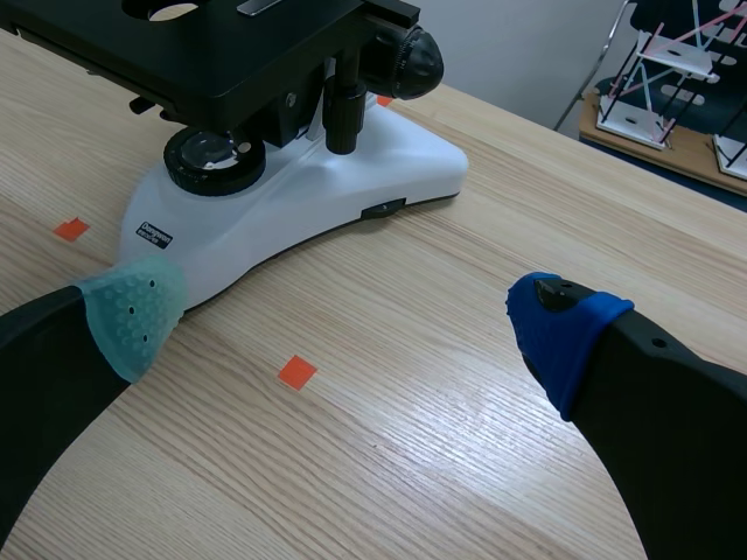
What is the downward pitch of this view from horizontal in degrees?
55

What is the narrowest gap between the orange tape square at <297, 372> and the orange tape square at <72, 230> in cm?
19.7

